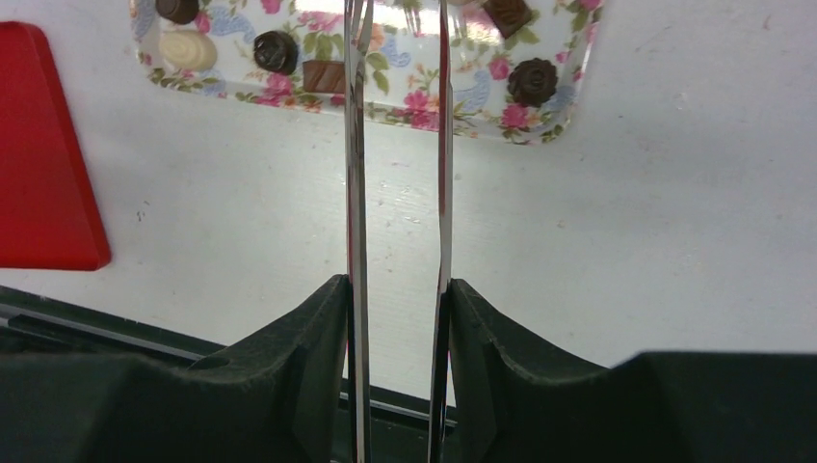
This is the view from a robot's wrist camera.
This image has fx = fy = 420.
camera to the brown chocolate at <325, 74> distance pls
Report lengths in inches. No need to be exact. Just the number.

11

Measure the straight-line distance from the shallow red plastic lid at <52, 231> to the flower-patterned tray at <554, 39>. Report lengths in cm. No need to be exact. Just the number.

44

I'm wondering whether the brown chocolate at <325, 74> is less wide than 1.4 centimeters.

no

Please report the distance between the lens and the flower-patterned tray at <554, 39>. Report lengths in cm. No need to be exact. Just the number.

25

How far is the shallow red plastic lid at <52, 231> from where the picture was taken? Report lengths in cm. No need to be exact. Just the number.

37

